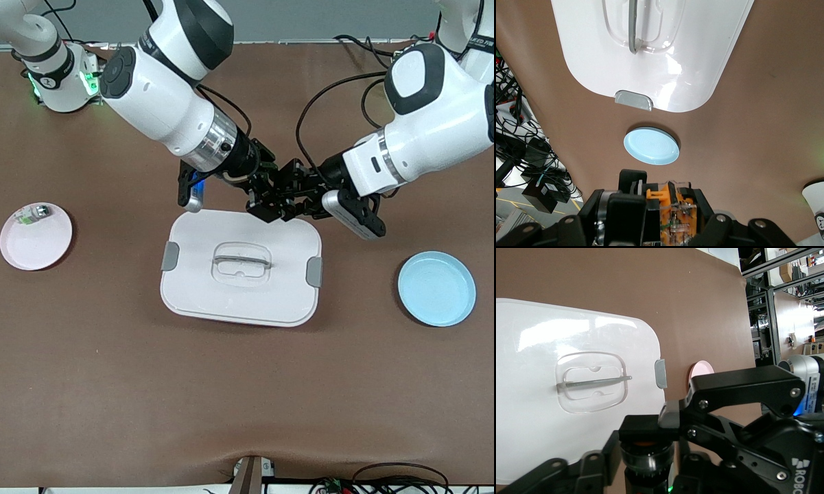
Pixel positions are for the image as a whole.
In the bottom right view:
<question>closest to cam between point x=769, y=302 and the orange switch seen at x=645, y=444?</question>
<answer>the orange switch seen at x=645, y=444</answer>
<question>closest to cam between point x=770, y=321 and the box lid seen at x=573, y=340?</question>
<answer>the box lid seen at x=573, y=340</answer>
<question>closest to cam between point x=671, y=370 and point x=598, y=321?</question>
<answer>point x=598, y=321</answer>
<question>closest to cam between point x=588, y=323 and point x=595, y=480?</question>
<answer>point x=595, y=480</answer>
